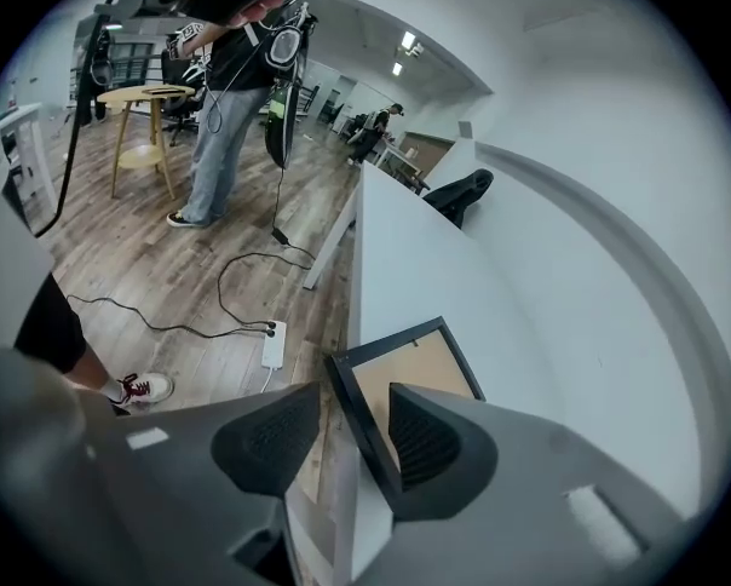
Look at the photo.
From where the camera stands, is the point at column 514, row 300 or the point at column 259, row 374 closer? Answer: The point at column 259, row 374
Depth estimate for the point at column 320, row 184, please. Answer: Roughly 211.5 centimeters
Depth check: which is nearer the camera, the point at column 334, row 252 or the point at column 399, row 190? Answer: The point at column 399, row 190
